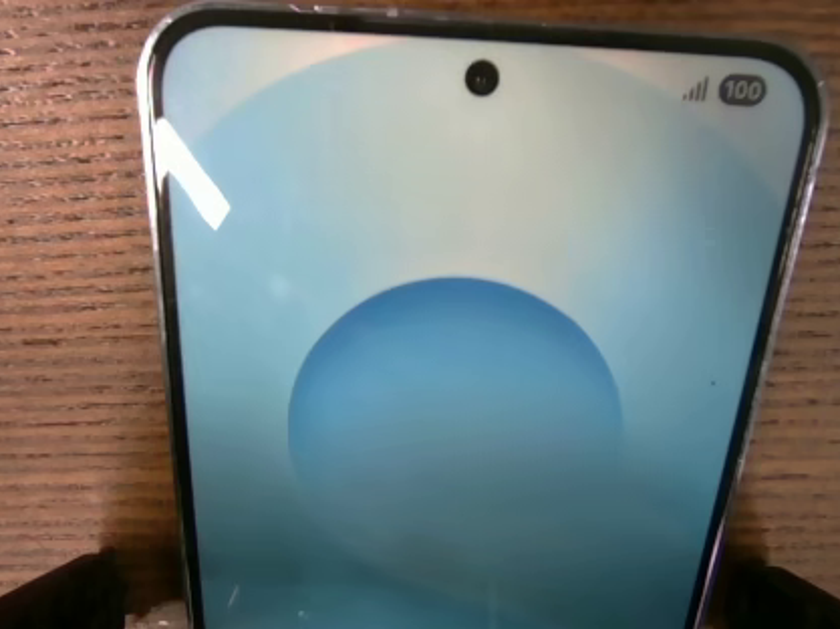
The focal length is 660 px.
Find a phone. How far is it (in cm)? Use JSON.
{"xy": [476, 204], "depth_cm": 7.4}
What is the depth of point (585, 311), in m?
0.078
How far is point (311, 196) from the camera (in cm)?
7.4
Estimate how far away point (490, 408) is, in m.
0.082
